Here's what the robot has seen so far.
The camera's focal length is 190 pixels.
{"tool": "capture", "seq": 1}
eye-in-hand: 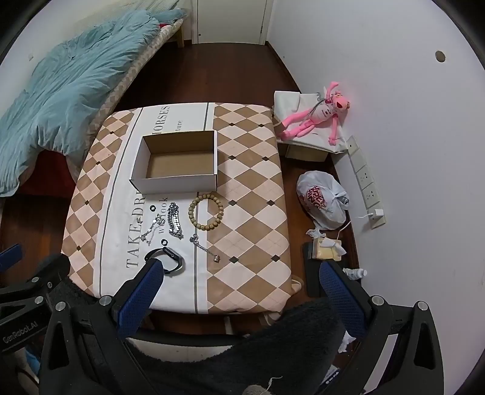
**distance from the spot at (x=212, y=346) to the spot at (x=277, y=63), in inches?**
88.8 inches.

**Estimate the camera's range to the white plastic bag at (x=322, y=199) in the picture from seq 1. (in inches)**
28.7 inches.

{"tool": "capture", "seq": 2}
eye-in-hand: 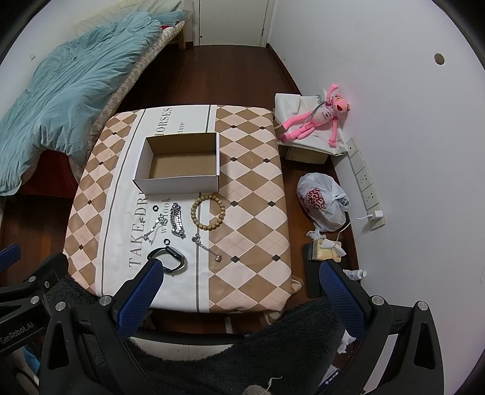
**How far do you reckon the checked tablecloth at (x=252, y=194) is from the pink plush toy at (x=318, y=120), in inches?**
27.9 inches.

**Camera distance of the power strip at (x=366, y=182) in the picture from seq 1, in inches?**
26.9 inches.

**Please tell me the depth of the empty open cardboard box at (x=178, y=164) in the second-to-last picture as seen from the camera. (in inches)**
16.8 inches.

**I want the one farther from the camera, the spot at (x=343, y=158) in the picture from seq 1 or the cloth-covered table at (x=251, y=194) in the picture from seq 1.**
The spot at (x=343, y=158) in the picture from seq 1.

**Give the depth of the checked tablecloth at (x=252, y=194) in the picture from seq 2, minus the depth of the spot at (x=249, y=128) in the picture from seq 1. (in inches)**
-2.8 inches.

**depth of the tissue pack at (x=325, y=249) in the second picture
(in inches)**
29.6 inches.

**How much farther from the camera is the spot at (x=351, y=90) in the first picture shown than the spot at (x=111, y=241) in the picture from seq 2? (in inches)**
12.6 inches.

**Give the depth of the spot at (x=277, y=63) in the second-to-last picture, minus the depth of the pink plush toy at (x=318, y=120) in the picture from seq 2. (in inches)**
28.0 inches.

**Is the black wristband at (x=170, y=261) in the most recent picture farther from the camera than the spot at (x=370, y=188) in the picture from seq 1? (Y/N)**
N.

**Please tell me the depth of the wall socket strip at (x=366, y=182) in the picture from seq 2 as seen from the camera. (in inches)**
27.1 inches.

